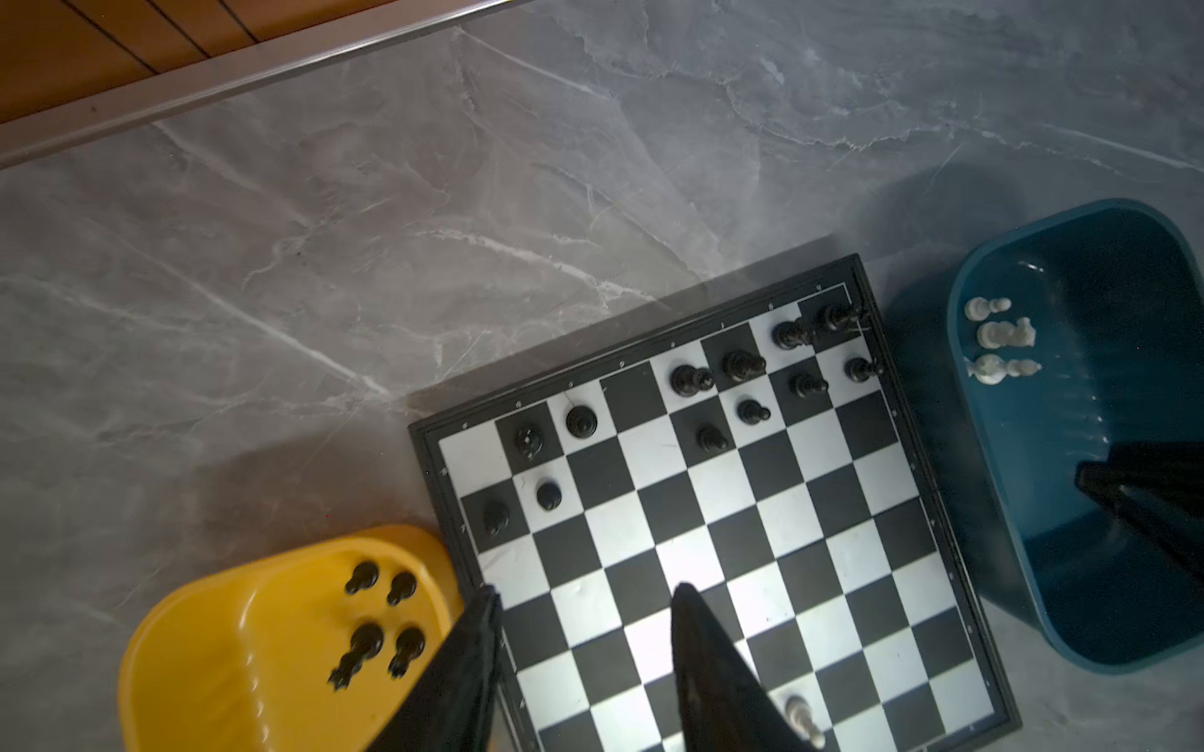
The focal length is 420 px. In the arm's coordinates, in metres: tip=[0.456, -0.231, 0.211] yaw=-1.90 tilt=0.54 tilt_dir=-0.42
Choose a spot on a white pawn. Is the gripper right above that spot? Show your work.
White pawn: pixel (980, 306)
Going straight down, the gripper lands at: (566, 477)
Offset right in the image ≈ 0.294 m
Offset up in the image ≈ 0.107 m
Image right, in the arm's axes = (cos(yaw), sin(yaw)) = (cos(-1.90), sin(-1.90)) = (-0.323, -0.946)
Image up, in the arm's axes = (-sin(yaw), cos(yaw)) = (0.946, -0.323)
Move = offset right * image right + offset up * image up = 0.294 * (-0.323, -0.946) + 0.107 * (0.946, -0.323) = (0.006, -0.313) m
Target = tip + move = (0.456, -0.231) + (0.006, -0.313) = (0.462, -0.544) m
Distance to move = sqrt(0.006^2 + (-0.313)^2) = 0.313 m
Lined up (within 0.02 m)? 0.313 >= 0.02, so no
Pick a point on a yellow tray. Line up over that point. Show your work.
Yellow tray: pixel (232, 653)
Going straight down, the gripper lands at: (566, 477)
Offset right in the image ≈ -0.206 m
Offset up in the image ≈ -0.101 m
Image right, in the arm's axes = (cos(yaw), sin(yaw)) = (cos(-1.90), sin(-1.90)) = (-0.323, -0.946)
Image up, in the arm's axes = (-sin(yaw), cos(yaw)) = (0.946, -0.323)
Move = offset right * image right + offset up * image up = -0.206 * (-0.323, -0.946) + (-0.101) * (0.946, -0.323) = (-0.029, 0.227) m
Target = tip + move = (0.456, -0.231) + (-0.029, 0.227) = (0.427, -0.004) m
Distance to move = sqrt((-0.029)^2 + 0.227^2) = 0.229 m
Lined up to begin with (within 0.02 m)? 0.229 >= 0.02, so no
